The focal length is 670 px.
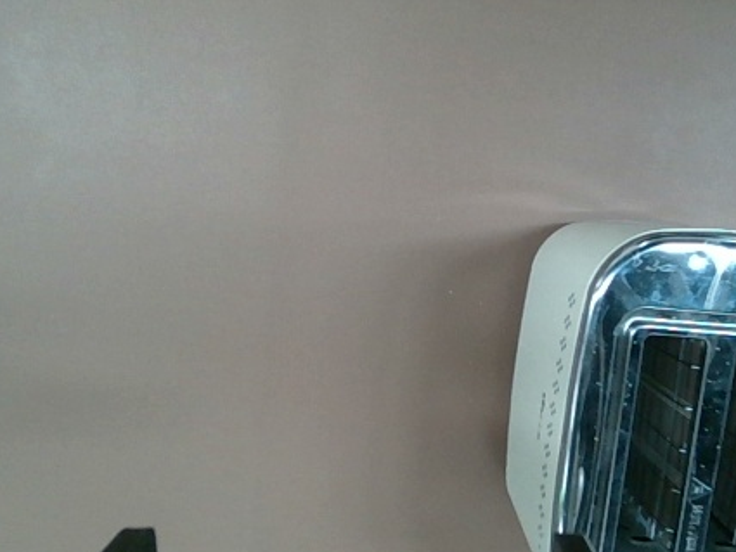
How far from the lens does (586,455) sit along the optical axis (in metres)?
0.362

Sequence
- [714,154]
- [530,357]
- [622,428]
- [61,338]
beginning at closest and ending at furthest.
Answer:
[622,428], [530,357], [714,154], [61,338]

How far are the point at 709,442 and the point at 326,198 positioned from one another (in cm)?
31.9

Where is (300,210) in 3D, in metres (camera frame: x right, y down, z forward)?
(-0.052, -0.051, 0.532)

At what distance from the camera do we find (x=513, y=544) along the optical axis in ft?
1.827

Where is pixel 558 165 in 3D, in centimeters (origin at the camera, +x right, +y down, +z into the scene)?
(14.9, -8.6, 52.1)

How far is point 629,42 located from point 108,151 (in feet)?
1.345

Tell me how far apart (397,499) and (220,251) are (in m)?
0.251

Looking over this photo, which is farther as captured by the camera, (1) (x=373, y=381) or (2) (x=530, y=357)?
(1) (x=373, y=381)

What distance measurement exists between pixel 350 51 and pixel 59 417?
37.7 cm

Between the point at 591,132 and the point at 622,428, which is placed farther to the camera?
the point at 591,132

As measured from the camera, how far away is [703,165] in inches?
20.32

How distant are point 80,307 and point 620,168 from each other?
443 millimetres

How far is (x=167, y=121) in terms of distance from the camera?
528 millimetres

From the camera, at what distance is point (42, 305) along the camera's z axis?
1.797ft

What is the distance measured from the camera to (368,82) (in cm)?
51.9

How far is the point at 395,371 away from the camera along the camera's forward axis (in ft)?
1.783

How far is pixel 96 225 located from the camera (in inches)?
21.22

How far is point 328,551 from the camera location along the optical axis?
0.564 m

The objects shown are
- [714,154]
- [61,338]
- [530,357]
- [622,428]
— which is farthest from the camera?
[61,338]

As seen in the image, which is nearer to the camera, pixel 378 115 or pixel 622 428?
pixel 622 428

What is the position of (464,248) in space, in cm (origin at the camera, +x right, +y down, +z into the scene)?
(7.7, -2.2, 53.0)
